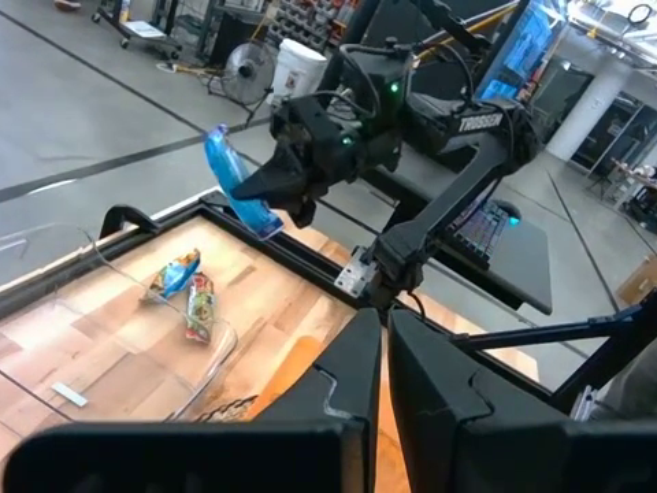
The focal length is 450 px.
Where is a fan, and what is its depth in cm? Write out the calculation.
Position in the image: (249, 69)
Edges: (239, 102), (259, 42)
Size in pixels = sqrt((259 - 239)^2 + (102 - 42)^2) = 63 px
Real size: about 51.8 cm
Distance = focal length * real size / size in pixels = 450 * 51.8 / 63 = 370.0 cm
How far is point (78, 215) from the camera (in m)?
1.986
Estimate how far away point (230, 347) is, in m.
0.596
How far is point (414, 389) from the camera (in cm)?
7.8
